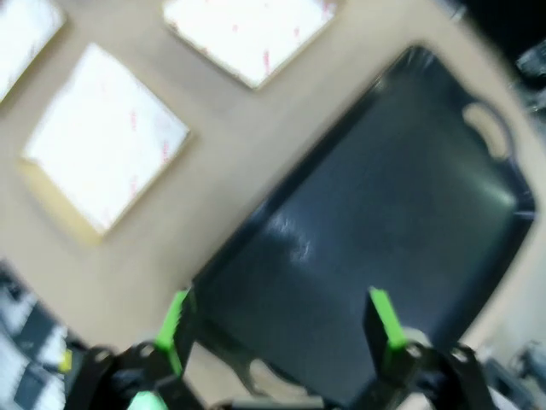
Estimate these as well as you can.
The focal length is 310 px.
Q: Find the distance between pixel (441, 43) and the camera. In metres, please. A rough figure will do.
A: 0.30 metres
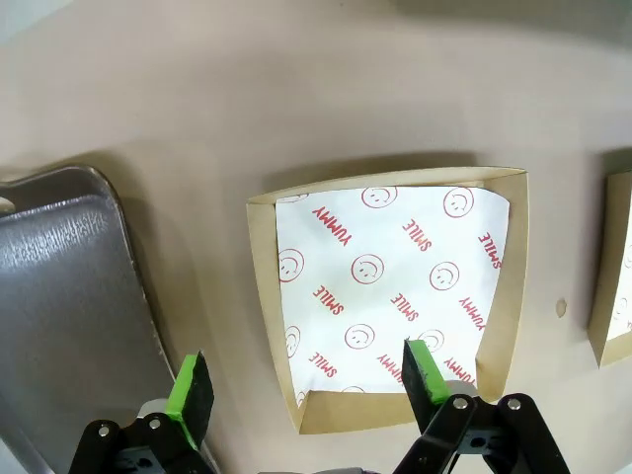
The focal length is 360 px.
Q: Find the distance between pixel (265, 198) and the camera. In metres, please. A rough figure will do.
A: 0.16 metres
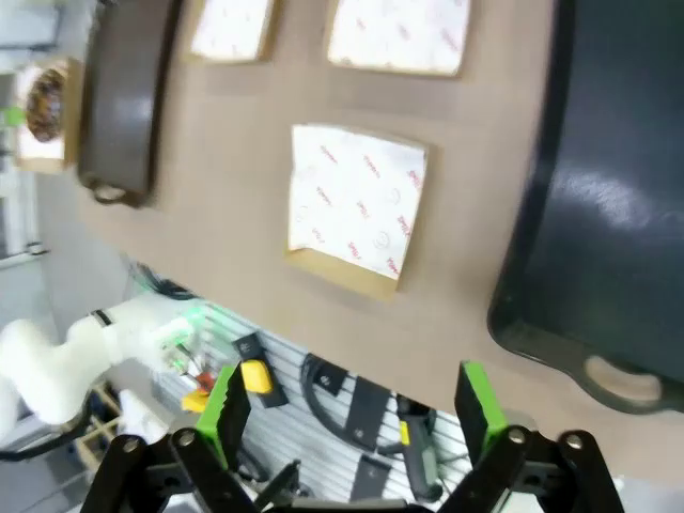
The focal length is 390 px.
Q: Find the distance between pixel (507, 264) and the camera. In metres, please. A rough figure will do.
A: 0.29 metres
